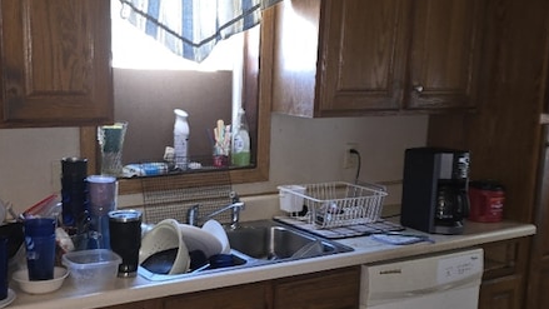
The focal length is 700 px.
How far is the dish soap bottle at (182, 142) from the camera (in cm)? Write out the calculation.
Edges: (182, 109), (179, 168)
Physical size ≈ 24.0 cm
Size in the image = √((182 - 179)² + (168 - 109)²) = 59 px
Distance from the camera = focal length × physical size / size in the image = 700 × 24.0 / 59 = 284.7 cm
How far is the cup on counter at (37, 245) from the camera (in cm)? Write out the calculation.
Edges: (39, 216), (42, 281)
Physical size ≈ 18.6 cm
Size in the image = √((42 - 39)² + (281 - 216)²) = 65 px
Distance from the camera = focal length × physical size / size in the image = 700 × 18.6 / 65 = 200.3 cm
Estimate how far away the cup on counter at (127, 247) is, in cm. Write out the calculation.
Edges: (125, 210), (125, 277)
Physical size ≈ 21.2 cm
Size in the image = 277 - 210 = 67 px
Distance from the camera = focal length × physical size / size in the image = 700 × 21.2 / 67 = 221.5 cm
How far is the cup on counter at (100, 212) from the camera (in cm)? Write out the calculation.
Edges: (102, 174), (102, 248)
Physical size ≈ 25.0 cm
Size in the image = 248 - 174 = 74 px
Distance from the camera = focal length × physical size / size in the image = 700 × 25.0 / 74 = 236.5 cm
